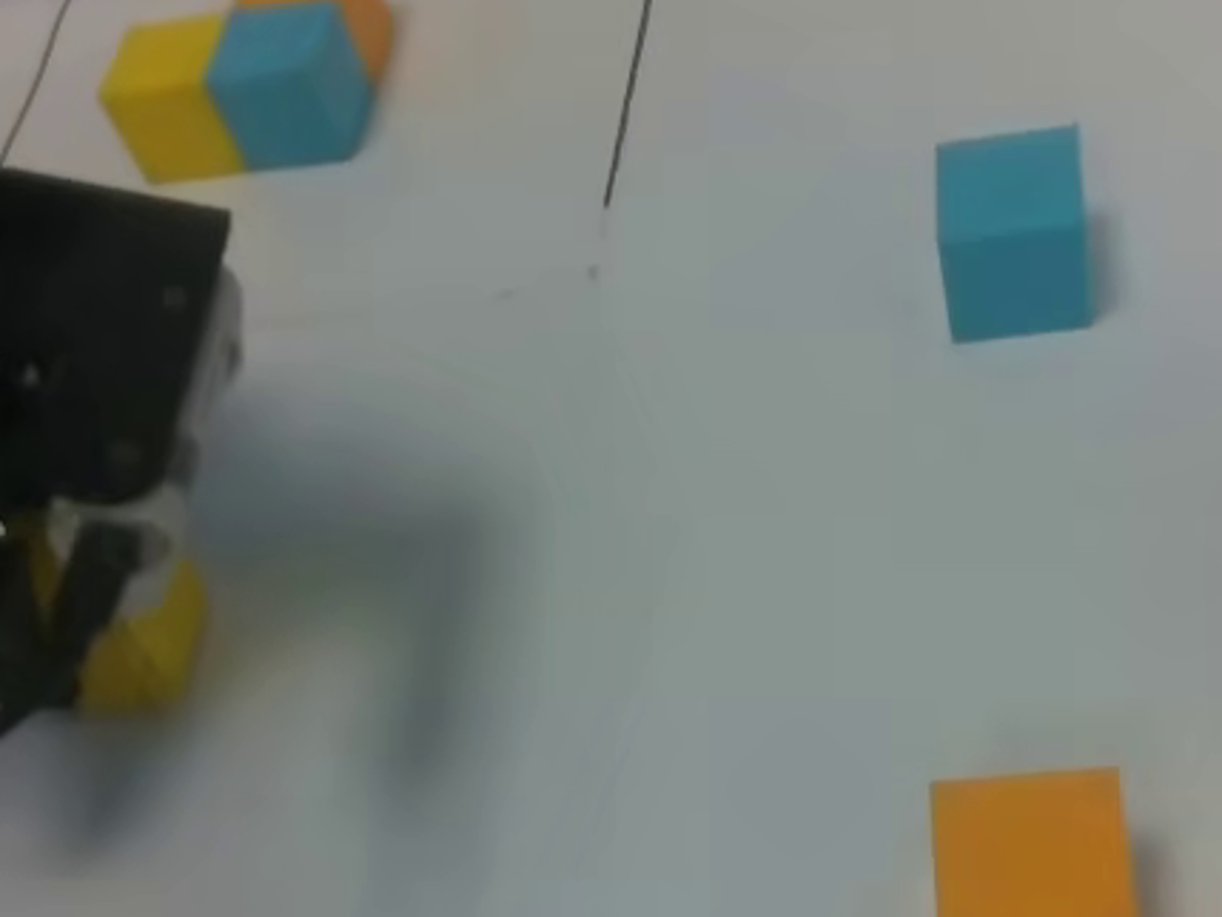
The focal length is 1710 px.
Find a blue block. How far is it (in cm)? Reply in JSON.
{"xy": [1009, 189], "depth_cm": 47.6}
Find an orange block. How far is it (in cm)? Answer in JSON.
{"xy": [1029, 850], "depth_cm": 35.9}
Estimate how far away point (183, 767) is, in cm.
46.9
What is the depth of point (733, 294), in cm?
53.7
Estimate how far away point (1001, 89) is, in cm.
56.8
